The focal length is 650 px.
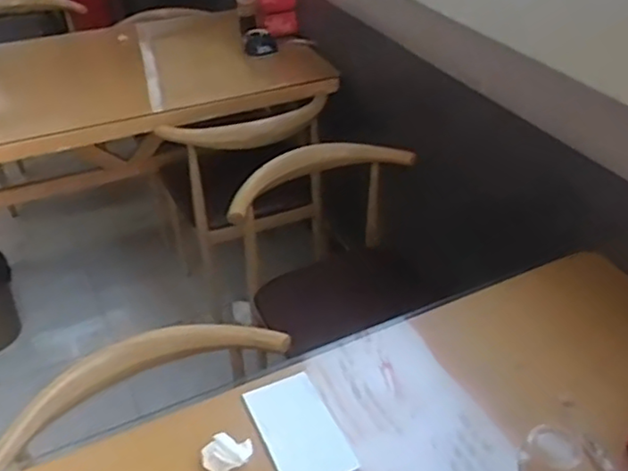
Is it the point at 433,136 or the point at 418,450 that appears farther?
the point at 418,450

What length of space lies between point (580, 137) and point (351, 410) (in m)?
1.370

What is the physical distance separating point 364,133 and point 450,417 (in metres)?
0.824

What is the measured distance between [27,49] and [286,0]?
117.1 cm

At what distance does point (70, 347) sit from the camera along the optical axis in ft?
6.680

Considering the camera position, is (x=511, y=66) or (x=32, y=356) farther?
(x=32, y=356)

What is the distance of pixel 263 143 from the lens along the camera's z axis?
1587 millimetres

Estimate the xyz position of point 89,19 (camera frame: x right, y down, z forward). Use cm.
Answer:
(-78.9, -76.3, 234.7)

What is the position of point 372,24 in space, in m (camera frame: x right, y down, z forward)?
(0.142, -0.513, 1.580)

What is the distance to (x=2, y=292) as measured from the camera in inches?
75.77

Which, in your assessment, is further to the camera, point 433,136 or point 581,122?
point 433,136

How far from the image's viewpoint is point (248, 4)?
181.9 cm

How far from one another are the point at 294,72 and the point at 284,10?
212mm

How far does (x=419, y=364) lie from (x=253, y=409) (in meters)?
1.001

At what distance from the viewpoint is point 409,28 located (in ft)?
4.718

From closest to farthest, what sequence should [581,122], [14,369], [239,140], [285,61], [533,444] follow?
[533,444] → [581,122] → [239,140] → [285,61] → [14,369]

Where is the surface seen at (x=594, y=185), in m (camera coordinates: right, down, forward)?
(0.479, -0.086, 1.090)

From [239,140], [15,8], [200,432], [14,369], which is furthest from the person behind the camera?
[15,8]

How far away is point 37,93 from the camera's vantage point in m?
2.601

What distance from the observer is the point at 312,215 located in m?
1.902

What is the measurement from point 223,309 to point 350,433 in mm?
649

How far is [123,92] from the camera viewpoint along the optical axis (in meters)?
2.629

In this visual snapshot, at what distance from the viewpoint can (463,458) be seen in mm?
1681
